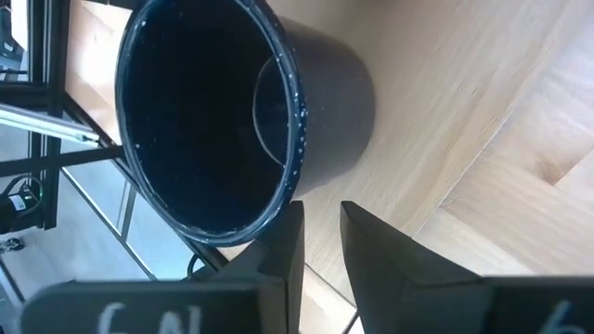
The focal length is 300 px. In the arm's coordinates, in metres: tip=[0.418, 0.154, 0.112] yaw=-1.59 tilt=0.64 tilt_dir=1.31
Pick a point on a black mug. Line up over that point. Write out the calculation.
Black mug: pixel (246, 98)
Where the gripper would land: (397, 176)
Gap right in the picture: about -0.092 m
Gap up in the picture: about 0.042 m
Picture right, in the arm's axes = (cos(yaw), sin(yaw)) = (cos(-1.59), sin(-1.59)) = (-0.019, -1.000)
Picture up, in the arm's axes = (-sin(yaw), cos(yaw)) = (1.000, -0.019)
Move = gap right * picture right + gap up * picture up = -0.092 * (-0.019, -1.000) + 0.042 * (1.000, -0.019) = (0.044, 0.091) m
Goal = tip + move = (0.418, 0.154) + (0.044, 0.091) = (0.462, 0.245) m
Distance to move = sqrt(0.044^2 + 0.091^2) = 0.101 m
Lined up to begin with (within 0.02 m)? 0.101 >= 0.02, so no
